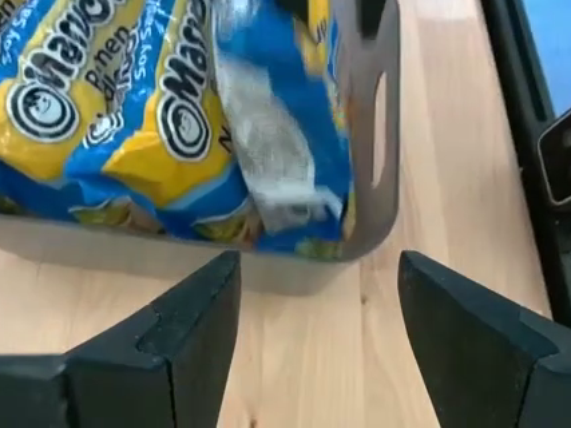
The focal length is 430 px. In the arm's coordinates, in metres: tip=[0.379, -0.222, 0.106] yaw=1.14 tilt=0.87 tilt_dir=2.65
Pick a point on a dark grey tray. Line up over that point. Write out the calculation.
Dark grey tray: at (376, 201)
Spot straight below the gripper: (283, 345)
Error right in the image ~ 0.050 m
Error up in the image ~ 0.074 m
Image right, in the arm's axes = (cos(yaw), sin(yaw)) = (cos(1.14), sin(1.14)) = (0.418, 0.909)
Image up, in the arm's axes = (-sin(yaw), cos(yaw)) = (-0.909, 0.418)
Move = error right * image right + error up * image up = 0.050 * (0.418, 0.909) + 0.074 * (-0.909, 0.418) = (-0.046, 0.076) m
Target = tip + move = (0.379, -0.222) + (-0.046, 0.076) = (0.333, -0.146) m
Length of the move = sqrt((-0.046)**2 + 0.076**2) = 0.089 m
Lined up before the move (within 0.02 m)? 0.089 >= 0.02, so no
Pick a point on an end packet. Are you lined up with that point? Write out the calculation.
End packet: at (273, 134)
Spot straight below the gripper: (283, 345)
Error right in the image ~ -0.012 m
Error up in the image ~ 0.040 m
Image right, in the arm's axes = (cos(yaw), sin(yaw)) = (cos(1.14), sin(1.14)) = (0.418, 0.909)
Image up, in the arm's axes = (-sin(yaw), cos(yaw)) = (-0.909, 0.418)
Move = error right * image right + error up * image up = -0.012 * (0.418, 0.909) + 0.040 * (-0.909, 0.418) = (-0.041, 0.006) m
Target = tip + move = (0.379, -0.222) + (-0.041, 0.006) = (0.338, -0.216) m
Length of the move = sqrt((-0.041)**2 + 0.006**2) = 0.041 m
Lined up (within 0.02 m)? 0.041 >= 0.02, so no
